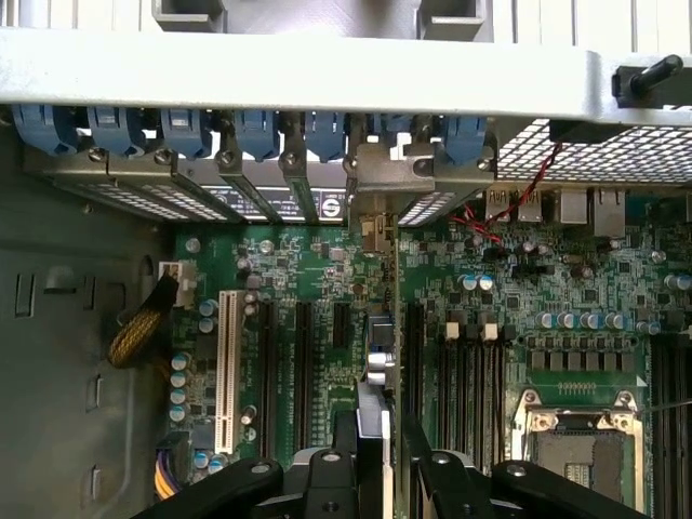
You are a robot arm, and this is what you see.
From the lens, the CPU socket @ <579, 434> is about 0.237 m away.
Along the camera's viewing axis, pixel <200, 321> is 0.234 m out.
The straight-line distance between pixel <200, 321> and the CPU socket @ <579, 434> is 0.221 m.
Of pixel <279, 94> and pixel <684, 296>, the one with the larger depth is pixel <684, 296>.
Pixel <437, 461> appears at a camera distance of 0.098 m.
The photo places pixel <496, 235> at a depth of 0.243 m.
